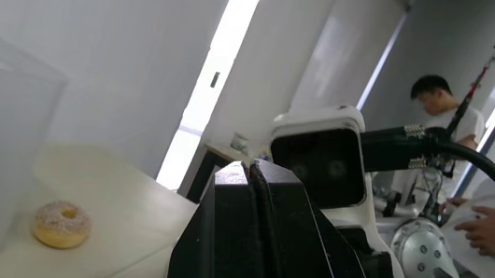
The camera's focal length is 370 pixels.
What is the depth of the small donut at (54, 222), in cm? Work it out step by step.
Real size ≈ 7.1 cm
Opposite edges: (35, 216), (88, 234)
Size in the image = sqrt((88 - 35)^2 + (234 - 216)^2) = 56 px
Distance = focal length * real size / size in the image = 370 * 7.1 / 56 = 46.9 cm
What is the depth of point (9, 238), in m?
0.457
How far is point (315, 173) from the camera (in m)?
0.182
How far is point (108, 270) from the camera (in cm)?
47.6
